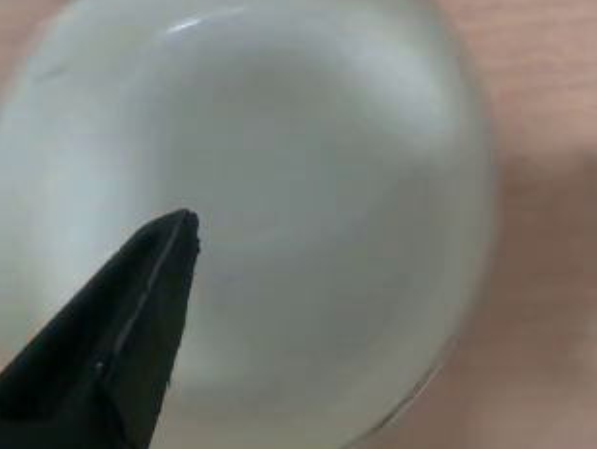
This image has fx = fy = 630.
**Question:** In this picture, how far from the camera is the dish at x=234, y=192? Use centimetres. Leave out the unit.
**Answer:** 17.8

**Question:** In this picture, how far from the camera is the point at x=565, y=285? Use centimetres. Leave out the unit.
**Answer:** 14.3

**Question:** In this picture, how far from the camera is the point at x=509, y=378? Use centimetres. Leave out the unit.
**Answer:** 14.2

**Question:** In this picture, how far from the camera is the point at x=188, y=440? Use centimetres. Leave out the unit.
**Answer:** 16.4

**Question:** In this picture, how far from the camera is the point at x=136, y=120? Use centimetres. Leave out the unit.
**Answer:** 19.0

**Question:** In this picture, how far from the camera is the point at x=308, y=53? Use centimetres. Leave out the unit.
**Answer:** 18.2

